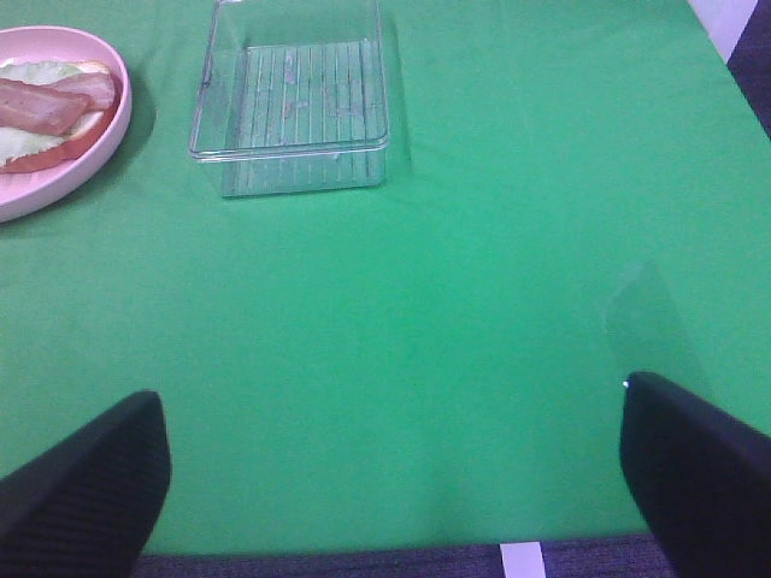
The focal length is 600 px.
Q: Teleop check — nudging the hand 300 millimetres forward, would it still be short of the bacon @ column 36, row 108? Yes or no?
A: yes
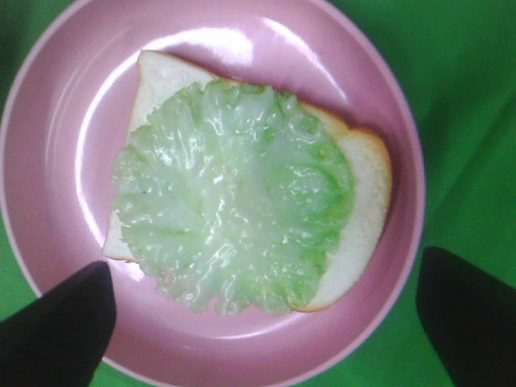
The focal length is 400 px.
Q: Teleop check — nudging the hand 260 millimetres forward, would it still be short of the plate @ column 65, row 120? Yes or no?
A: no
